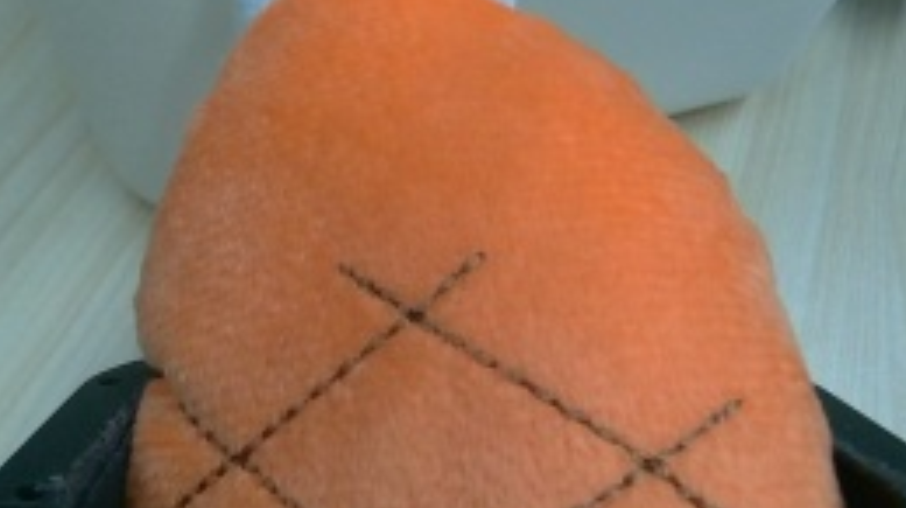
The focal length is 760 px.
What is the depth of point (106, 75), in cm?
19.3
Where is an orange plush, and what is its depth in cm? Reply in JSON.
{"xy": [456, 446], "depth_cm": 6.3}
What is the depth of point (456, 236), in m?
0.068
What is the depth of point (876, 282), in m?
0.246
